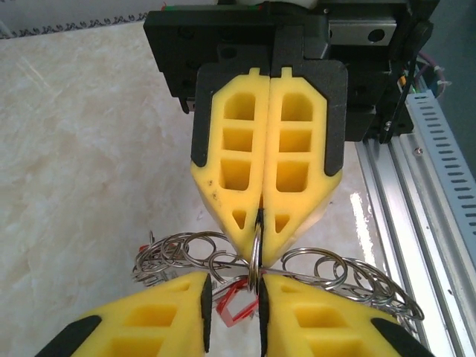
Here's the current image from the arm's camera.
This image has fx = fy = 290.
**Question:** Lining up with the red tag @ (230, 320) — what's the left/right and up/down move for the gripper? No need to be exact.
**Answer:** Slide 0 cm left and 19 cm down.

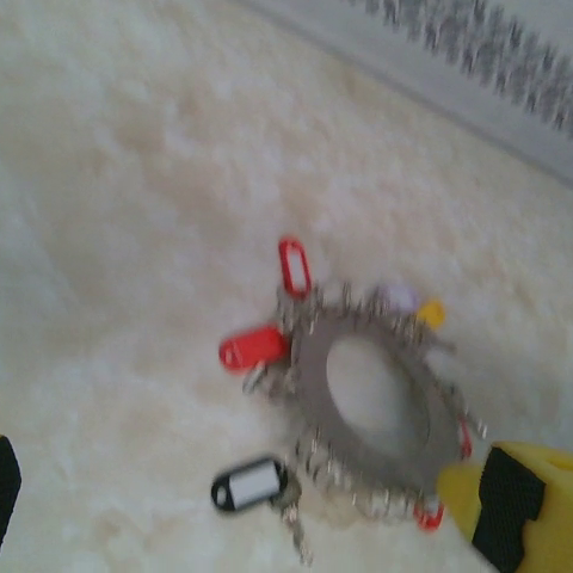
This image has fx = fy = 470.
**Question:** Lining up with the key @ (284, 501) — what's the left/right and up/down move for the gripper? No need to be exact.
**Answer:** Slide 2 cm right and 16 cm down.

